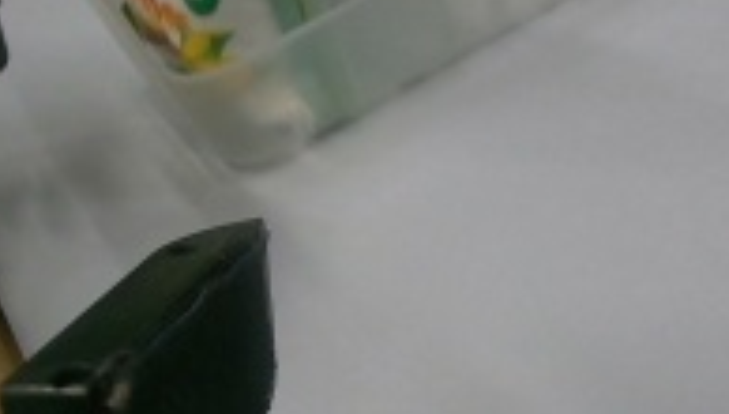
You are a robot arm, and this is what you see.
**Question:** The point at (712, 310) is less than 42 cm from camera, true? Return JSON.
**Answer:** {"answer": true}

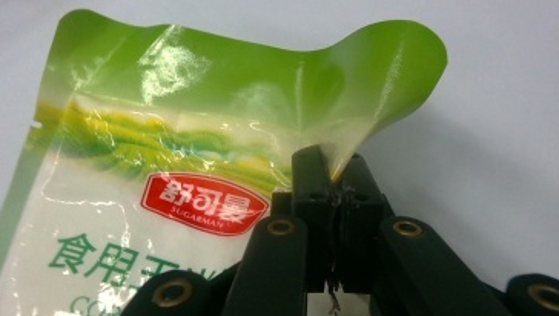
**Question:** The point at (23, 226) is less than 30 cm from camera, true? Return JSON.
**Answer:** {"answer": true}

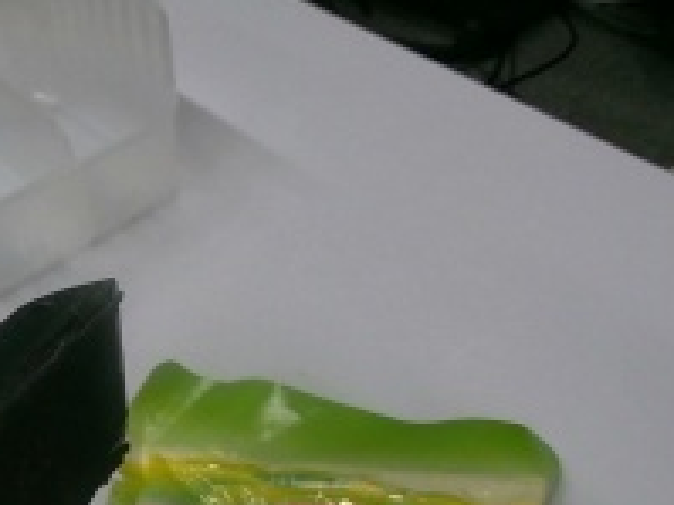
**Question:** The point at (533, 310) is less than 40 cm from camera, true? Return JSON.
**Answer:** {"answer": true}

